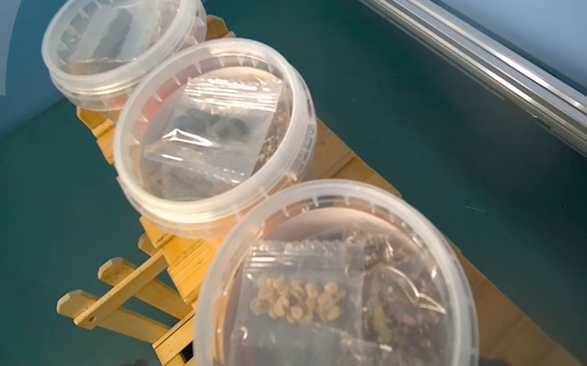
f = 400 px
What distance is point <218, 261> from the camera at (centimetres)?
Roughly 10.4 cm.
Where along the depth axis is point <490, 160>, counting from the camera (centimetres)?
Roughly 47.2 cm.
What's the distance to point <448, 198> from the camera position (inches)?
Roughly 18.2 in.
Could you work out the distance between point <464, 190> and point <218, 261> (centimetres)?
Roughly 42.3 cm.
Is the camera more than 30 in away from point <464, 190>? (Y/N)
N.
